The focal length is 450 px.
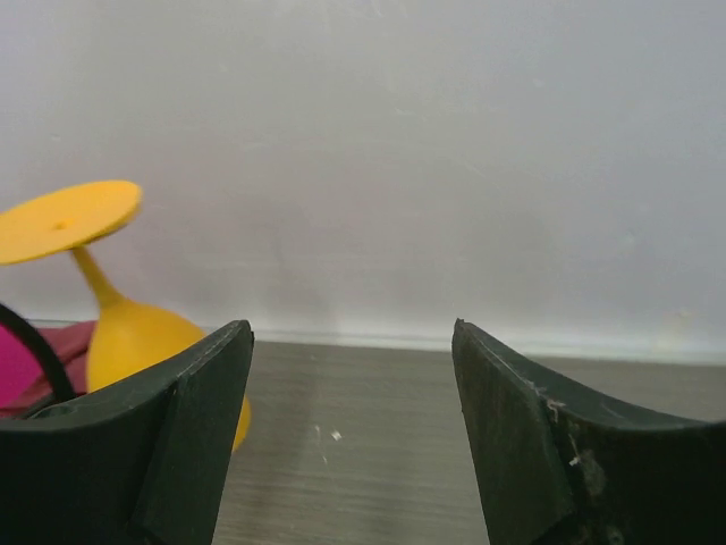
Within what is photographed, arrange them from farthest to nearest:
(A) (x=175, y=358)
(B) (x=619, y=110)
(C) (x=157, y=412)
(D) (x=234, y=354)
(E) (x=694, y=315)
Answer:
1. (E) (x=694, y=315)
2. (B) (x=619, y=110)
3. (D) (x=234, y=354)
4. (A) (x=175, y=358)
5. (C) (x=157, y=412)

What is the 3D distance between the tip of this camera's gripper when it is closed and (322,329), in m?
0.361

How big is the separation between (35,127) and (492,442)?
19.00 inches

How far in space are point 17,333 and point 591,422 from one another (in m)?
0.334

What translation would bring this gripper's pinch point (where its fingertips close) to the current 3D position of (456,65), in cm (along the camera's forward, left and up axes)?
(16.1, -7.2, 16.7)

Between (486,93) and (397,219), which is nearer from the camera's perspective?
(486,93)

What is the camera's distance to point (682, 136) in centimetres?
31.2

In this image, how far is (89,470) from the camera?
2.42 inches

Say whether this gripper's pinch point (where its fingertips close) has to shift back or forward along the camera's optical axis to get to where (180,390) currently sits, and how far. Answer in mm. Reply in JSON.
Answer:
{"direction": "back", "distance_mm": 57}

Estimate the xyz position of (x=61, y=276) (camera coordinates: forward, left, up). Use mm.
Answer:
(538, 360, 1)

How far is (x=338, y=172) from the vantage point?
0.381 metres

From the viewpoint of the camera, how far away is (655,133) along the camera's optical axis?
31.3cm

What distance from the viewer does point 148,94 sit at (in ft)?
1.210

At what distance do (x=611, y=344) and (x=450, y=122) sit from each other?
0.904 feet

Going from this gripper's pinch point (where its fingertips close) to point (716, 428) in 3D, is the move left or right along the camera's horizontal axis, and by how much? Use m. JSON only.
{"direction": "right", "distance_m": 0.036}

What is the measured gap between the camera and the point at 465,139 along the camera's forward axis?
13.47 inches

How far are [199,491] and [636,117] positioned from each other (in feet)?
1.151

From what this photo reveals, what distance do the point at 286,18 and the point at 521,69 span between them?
0.168m

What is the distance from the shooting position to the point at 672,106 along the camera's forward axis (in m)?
0.300

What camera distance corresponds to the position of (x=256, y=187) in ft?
1.335

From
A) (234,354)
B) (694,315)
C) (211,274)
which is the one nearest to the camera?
(234,354)

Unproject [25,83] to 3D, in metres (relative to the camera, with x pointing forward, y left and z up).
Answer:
(0.383, 0.288, 0.168)

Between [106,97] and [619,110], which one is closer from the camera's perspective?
[619,110]

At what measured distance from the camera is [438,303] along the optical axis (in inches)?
17.81

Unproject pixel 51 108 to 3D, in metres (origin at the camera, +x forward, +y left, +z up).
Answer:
(0.394, 0.273, 0.151)

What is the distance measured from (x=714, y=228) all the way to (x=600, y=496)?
38.6 cm

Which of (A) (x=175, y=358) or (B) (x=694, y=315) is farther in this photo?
(B) (x=694, y=315)
